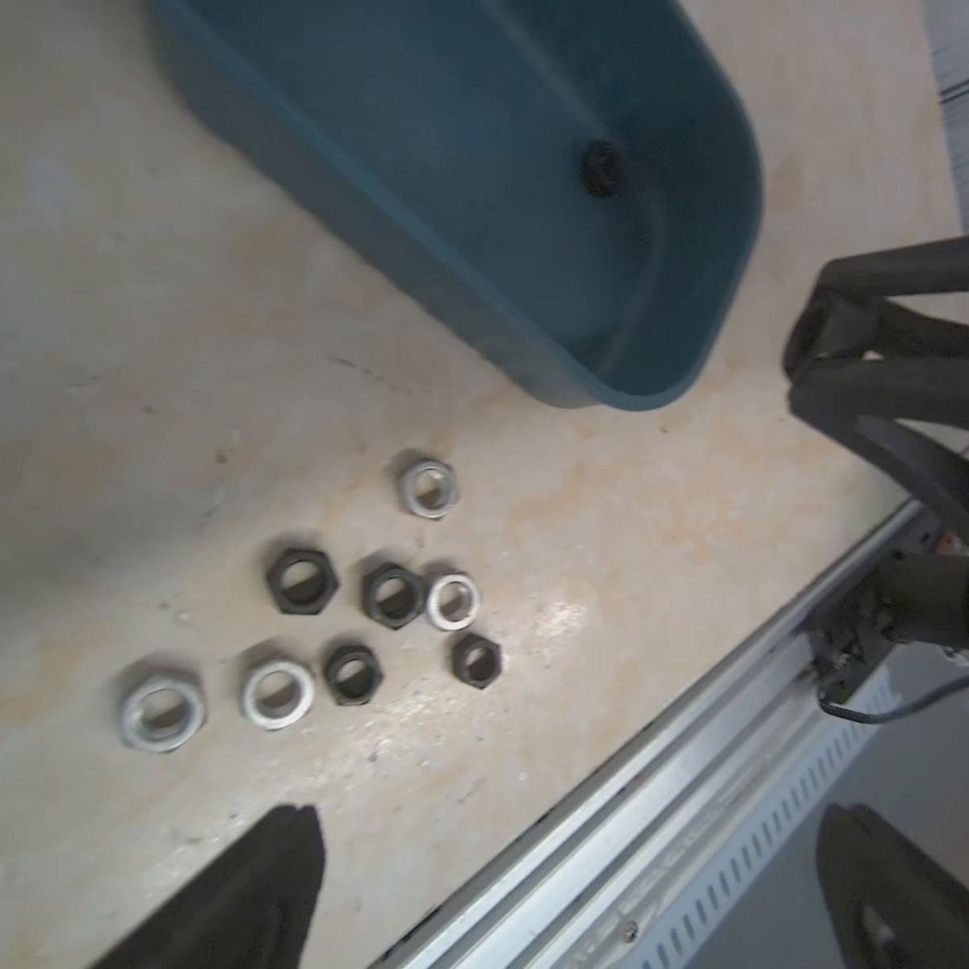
From the tips of the fingers, how far forward along the approach axis is the small black nut located at x=354, y=674?
Answer:
About 11.0cm, forward only.
What's the sideways correction so the jaws line up with the small black nut located at x=354, y=674?
Answer:
Should be 8.2cm left.
How far laterally do the gripper fingers have to travel to be aligned with the silver nut located at x=161, y=708?
Answer:
14.0cm left to line up with the silver nut located at x=161, y=708.
Given the gripper's current pointing direction, how far ahead of the fingertips is the silver nut located at x=161, y=708?
Answer:
8.0cm.
